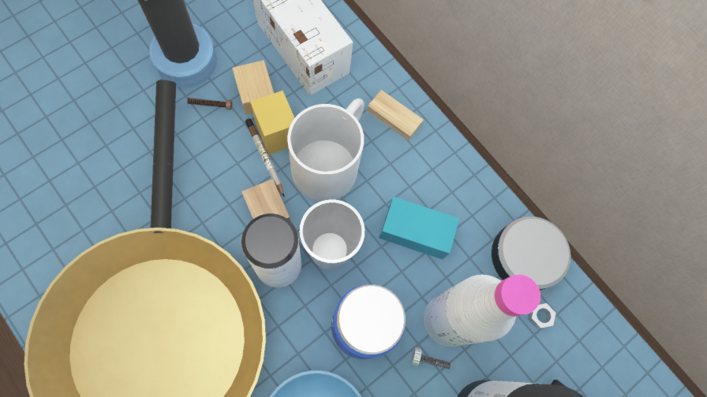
### So how far away from us is the block near (394, 115) in this picture in cm? A rough figure will do.
69

### Depth estimate for the surface at (480, 259), please. [cm] A rough figure will do.
66

### What's the range from the camera to the cup near (331, 233) in cm? A rough figure will do.
65

### So how far away from us is the surface at (363, 389) in this picture in cm? A rough figure will do.
61

### how far is the pan near (148, 308) from the bolt near (427, 359) in real life
[cm] A rough figure will do.
31

